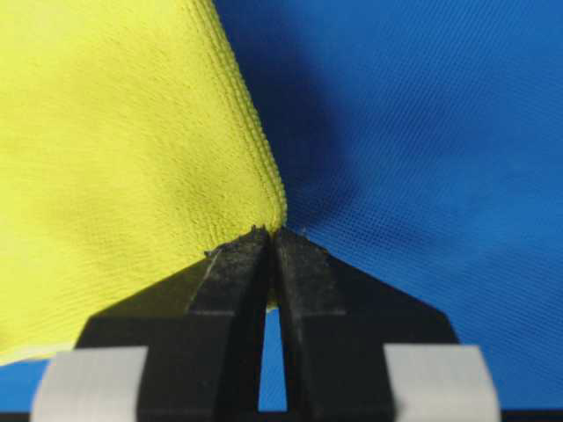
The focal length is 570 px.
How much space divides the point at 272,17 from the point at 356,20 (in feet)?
0.087

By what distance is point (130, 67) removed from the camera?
0.170 metres

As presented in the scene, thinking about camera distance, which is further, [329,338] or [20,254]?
[20,254]

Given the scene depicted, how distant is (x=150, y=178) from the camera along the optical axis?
0.171 m

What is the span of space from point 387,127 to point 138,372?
0.132 meters

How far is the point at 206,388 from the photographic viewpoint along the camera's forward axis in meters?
0.077

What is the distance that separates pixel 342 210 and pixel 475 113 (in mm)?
52

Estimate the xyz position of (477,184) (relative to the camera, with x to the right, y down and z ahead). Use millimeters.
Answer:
(65, -11, 186)

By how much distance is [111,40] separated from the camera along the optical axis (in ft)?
0.562

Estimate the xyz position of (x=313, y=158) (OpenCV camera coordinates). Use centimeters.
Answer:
(1.2, -2.0, 19.0)

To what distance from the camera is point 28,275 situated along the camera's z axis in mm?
174

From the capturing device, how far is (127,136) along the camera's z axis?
0.172m

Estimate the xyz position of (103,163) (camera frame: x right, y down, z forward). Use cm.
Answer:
(-5.3, -1.7, 17.4)

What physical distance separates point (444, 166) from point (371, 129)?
0.027 m

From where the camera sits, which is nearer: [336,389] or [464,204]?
[336,389]

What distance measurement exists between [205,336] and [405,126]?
12.5cm

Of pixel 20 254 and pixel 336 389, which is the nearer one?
pixel 336 389

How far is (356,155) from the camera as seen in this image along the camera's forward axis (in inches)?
7.42

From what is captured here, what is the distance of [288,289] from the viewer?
0.107 meters

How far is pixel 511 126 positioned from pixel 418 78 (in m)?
0.033

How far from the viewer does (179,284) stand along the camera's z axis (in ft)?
0.333
